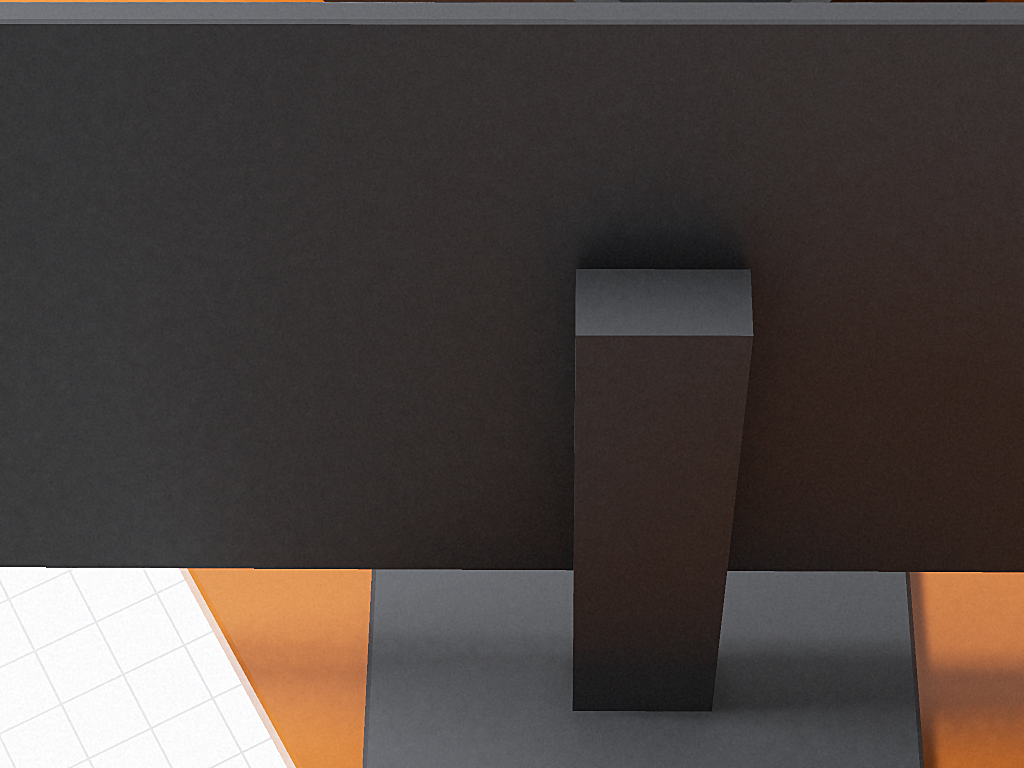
- How far do you reckon the surface at (179, 715) is from the surface at (1002, 577)? A rough figure will do.
- 92 cm
- How far away from the viewer does the surface at (994, 198) sit? A rough figure will do.
- 80 cm
- what is distance of the surface at (703, 393) to the camera
A rough figure will do.
- 85 cm
- How far is the surface at (777, 593) located from the surface at (59, 248)? A rough figure will do.
- 37 cm
- Is it the surface at (59, 248) or the surface at (777, 593) that's farther from the camera?
- the surface at (777, 593)
